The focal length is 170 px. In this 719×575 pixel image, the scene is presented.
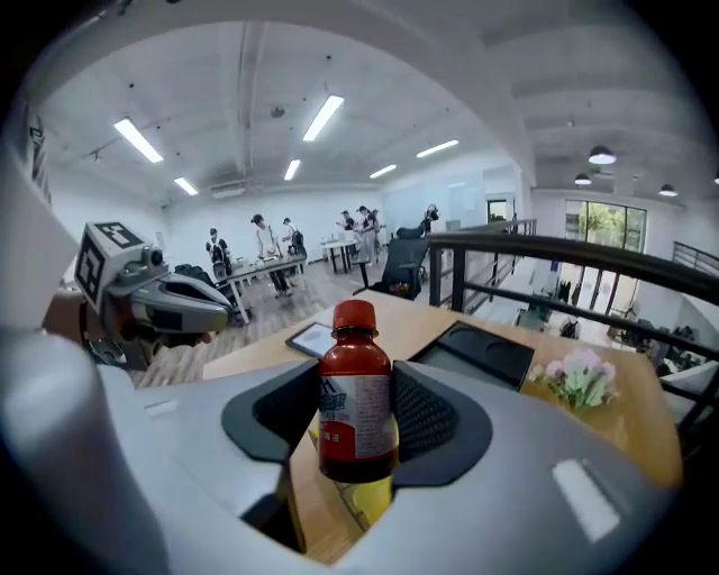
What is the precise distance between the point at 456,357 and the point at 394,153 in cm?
671.5

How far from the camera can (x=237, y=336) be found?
80.83 inches

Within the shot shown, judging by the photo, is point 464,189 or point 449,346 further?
point 464,189

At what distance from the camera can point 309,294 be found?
3.328 m

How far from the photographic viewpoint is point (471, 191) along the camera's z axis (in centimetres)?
400.5

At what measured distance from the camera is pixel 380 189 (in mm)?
6766

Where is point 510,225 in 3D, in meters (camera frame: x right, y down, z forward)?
(1.945, -0.737, 1.693)

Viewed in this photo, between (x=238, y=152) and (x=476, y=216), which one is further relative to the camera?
(x=476, y=216)

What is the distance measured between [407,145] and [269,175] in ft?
15.076

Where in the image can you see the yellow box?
(367,495)

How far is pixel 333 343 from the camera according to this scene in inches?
20.44

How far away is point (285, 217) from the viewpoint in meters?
5.497

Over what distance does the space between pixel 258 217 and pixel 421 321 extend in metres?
3.387

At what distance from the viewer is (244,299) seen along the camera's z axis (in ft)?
11.463

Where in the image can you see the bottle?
(357, 394)

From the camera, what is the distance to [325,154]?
4673 millimetres

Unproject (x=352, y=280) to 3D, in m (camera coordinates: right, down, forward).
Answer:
(-0.168, -0.050, 3.910)

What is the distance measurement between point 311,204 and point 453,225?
5.271 m

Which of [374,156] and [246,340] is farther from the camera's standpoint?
[374,156]
